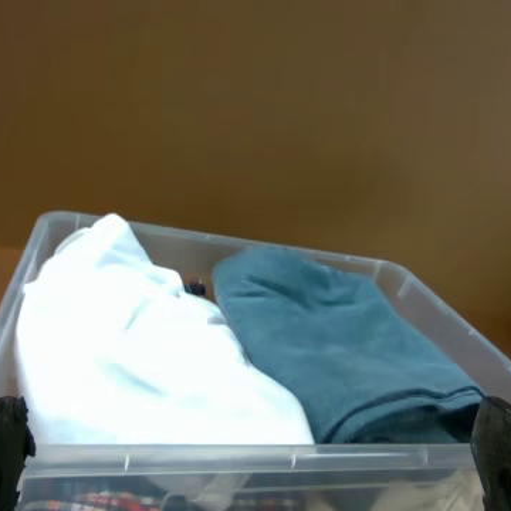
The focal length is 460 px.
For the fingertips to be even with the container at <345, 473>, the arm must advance 9.6 centimeters.
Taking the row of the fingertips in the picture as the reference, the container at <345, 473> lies below it.
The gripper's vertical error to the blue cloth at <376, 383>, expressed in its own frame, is 14.1 centimeters down.
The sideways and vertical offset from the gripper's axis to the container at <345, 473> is 4.7 centimeters right and 13.8 centimeters down.
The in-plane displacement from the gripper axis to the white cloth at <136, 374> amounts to 6.9 centimeters left and 10.6 centimeters down.
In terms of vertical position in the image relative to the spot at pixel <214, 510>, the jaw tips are further up.
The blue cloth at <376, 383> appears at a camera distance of 30.9 centimeters.
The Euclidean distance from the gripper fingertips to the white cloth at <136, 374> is 18.7 centimeters.
